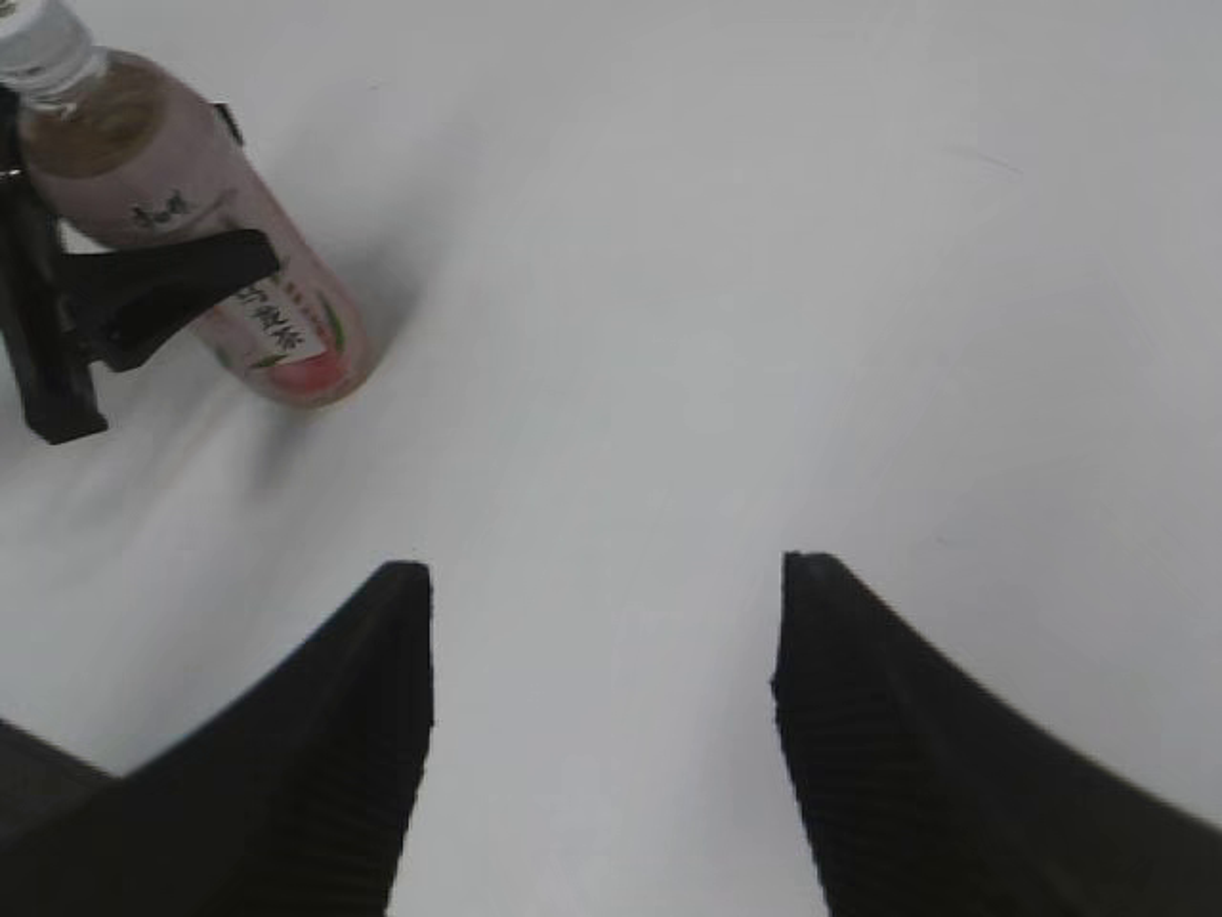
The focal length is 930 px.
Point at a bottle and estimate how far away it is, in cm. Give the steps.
Location: (128, 153)
Endpoints: (129, 248), (232, 135)
Span in pixels = √((232 − 129)² + (248 − 135)²) = 153 px
True span ≈ 5.1 cm
Distance from the camera = focal length × true span ÷ span in pixels = 930 × 5.1 ÷ 153 = 31.0 cm
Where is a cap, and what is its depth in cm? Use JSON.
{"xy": [44, 39], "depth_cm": 26.0}
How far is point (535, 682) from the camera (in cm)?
38.7
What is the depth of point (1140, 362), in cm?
41.8
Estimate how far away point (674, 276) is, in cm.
47.5
